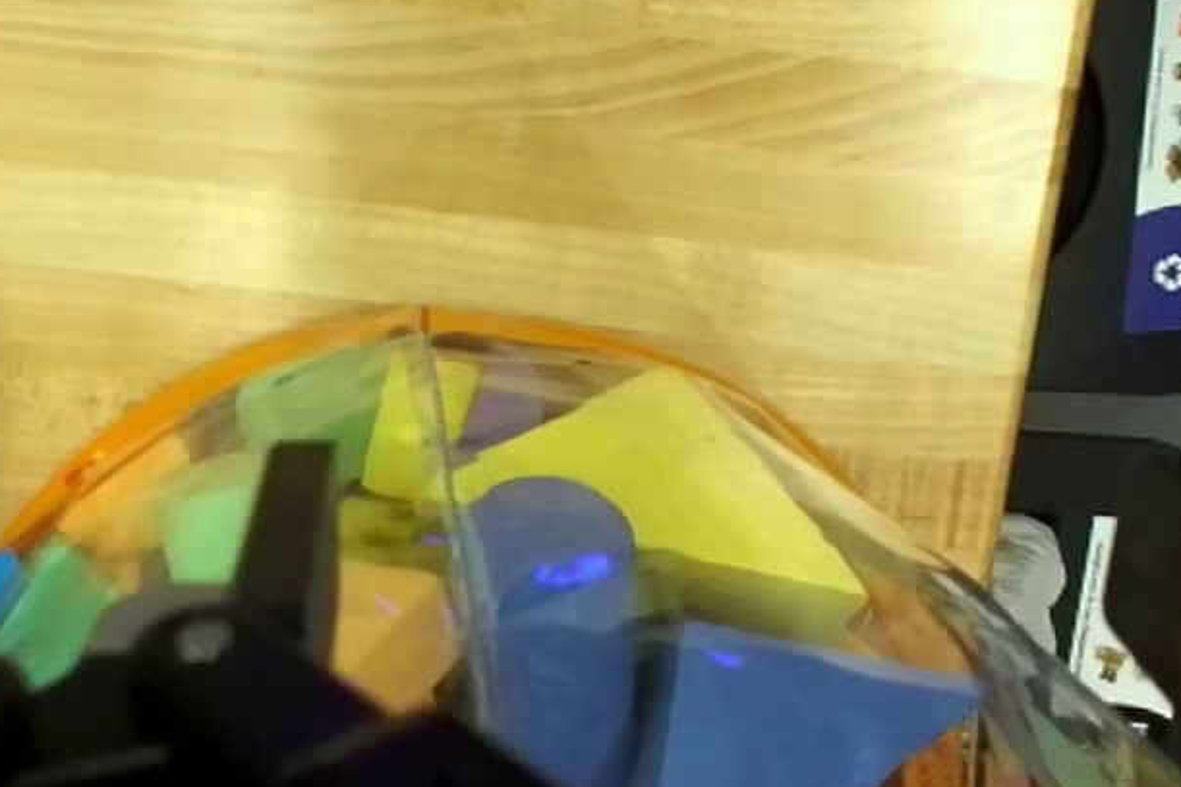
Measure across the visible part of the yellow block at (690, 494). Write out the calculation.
Actual size ≈ 7.8 cm
Edge pixels: (542, 425), (851, 569)
Size in pixels = √((851 − 542)² + (569 − 425)²) = 341 px
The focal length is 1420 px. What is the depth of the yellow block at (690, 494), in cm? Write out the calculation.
Distance from the camera = focal length × actual size ÷ size in pixels = 1420 × 7.8 ÷ 341 = 32.5 cm
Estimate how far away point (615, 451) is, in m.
0.33
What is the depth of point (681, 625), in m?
0.32
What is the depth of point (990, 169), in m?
0.39
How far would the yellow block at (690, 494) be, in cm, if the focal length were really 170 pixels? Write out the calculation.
Distance from the camera = focal length × actual size ÷ size in pixels = 170 × 7.8 ÷ 341 = 3.9 cm
